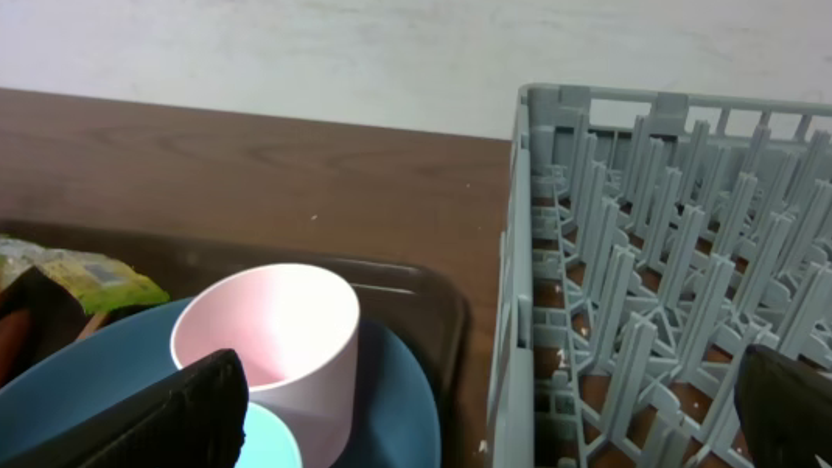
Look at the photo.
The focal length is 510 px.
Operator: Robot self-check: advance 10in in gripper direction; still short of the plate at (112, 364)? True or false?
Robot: False.
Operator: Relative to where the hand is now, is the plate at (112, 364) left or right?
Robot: left
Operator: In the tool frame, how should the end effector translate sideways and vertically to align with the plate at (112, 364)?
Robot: Left 7.2in; down 4.1in.
